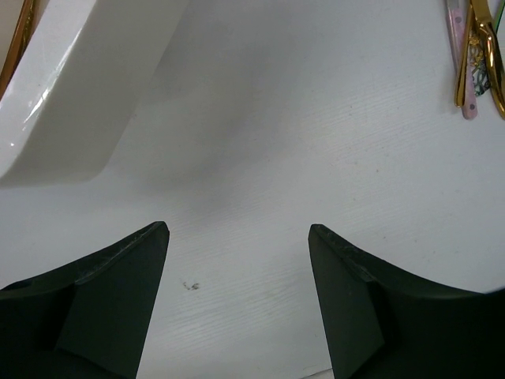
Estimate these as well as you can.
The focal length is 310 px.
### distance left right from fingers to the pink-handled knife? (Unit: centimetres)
right 22.2 cm

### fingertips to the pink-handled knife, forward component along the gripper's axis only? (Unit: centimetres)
26.5 cm

